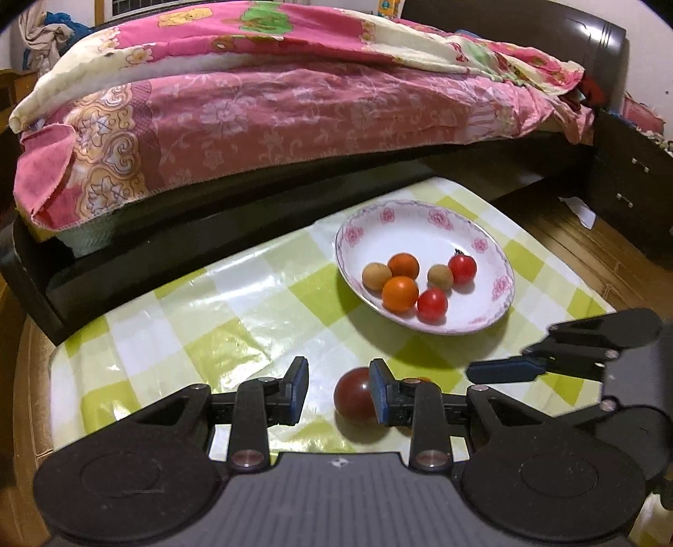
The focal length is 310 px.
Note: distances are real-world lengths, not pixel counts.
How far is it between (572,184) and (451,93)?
4.053 ft

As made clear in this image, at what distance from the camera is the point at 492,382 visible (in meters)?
0.18

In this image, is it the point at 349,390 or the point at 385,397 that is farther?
the point at 349,390

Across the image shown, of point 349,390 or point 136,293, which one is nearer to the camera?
point 349,390

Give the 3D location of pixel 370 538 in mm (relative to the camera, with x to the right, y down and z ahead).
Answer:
(5, 41, 40)

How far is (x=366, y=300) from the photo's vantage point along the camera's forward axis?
0.24 m

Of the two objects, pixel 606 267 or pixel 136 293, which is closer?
pixel 136 293

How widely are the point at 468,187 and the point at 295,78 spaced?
0.39 metres

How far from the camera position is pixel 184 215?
0.27 m

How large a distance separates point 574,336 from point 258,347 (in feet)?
0.76

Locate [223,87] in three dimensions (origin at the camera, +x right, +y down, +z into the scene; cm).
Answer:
(-10.6, -18.8, 22.9)

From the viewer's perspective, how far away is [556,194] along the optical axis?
1119 mm

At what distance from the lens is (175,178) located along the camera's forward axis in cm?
24.1

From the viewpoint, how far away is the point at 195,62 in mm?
218

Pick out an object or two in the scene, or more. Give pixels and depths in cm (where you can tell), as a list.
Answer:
- pink floral quilt (273, 105): 25.9 cm
- dark nightstand (631, 189)
- tablecloth (210, 303): 26.3 cm
- white flowered plate (483, 324): 23.6 cm
- dark red tomato (352, 392): 19.1 cm

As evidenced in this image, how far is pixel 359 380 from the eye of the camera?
0.638ft

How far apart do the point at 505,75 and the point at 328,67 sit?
615 mm

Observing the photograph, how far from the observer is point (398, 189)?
407mm
